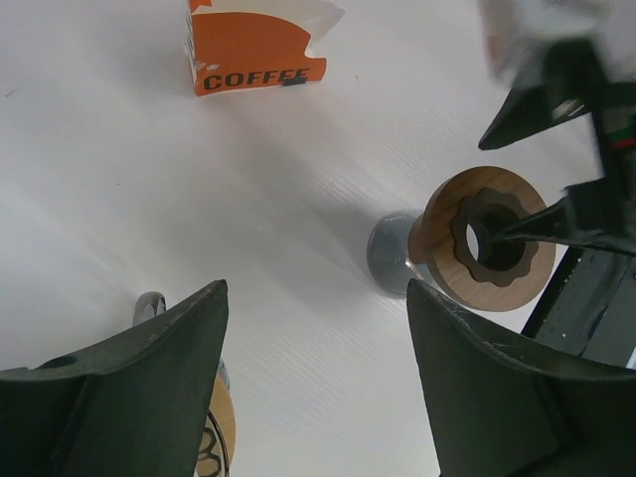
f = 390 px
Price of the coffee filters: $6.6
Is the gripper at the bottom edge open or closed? It is open.
Need depth of the orange COFFEE filter box at column 254, row 48 from the camera. 30.5 centimeters
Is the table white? Yes, the table is white.
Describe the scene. A white tabletop holds an orange and white box marked COFFEE, a clear item with a round brown top, and a partly hidden item at the lower left. Two dark gripper fingers reach in from the bottom edge. More dark, blurry gripper-like parts come in from the right.
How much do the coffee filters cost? $6.6
Could you estimate how far pixel column 399, row 216 is from the camera? 40.0 centimeters
